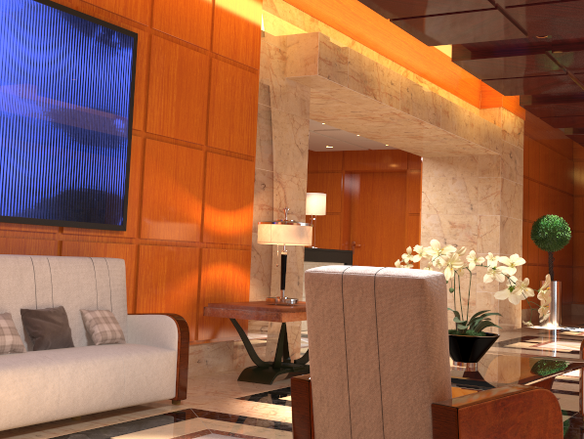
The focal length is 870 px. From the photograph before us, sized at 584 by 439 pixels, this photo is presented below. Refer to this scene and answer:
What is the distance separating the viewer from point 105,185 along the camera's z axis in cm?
604

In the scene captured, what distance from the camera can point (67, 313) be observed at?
537 cm

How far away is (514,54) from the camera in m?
9.39

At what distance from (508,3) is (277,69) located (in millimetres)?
2213

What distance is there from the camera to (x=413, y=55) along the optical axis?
36.9ft

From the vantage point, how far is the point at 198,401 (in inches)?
233

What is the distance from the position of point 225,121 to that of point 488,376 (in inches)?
160

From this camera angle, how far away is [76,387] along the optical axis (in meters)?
4.84

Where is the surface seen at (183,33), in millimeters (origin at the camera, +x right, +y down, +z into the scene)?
(-874, -1488, 6864)

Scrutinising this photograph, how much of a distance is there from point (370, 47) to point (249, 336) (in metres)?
3.99

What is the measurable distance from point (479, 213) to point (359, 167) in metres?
3.15

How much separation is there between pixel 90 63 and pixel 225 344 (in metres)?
2.84

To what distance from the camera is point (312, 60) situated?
27.1ft

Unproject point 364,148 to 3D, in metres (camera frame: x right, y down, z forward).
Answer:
(1.26, -1.24, 14.97)

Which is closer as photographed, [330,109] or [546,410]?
[546,410]

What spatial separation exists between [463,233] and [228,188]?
7.13m

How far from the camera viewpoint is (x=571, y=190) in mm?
19514

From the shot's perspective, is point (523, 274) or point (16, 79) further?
point (523, 274)

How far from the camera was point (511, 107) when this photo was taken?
14.0 meters

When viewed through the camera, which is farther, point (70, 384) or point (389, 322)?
point (70, 384)

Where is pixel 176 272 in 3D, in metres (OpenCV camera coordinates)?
(-0.91, 0.41, 6.85)

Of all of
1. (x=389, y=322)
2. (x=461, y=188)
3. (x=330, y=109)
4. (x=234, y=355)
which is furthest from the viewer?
(x=461, y=188)

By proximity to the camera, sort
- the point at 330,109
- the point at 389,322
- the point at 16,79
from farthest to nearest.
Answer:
the point at 330,109 → the point at 16,79 → the point at 389,322
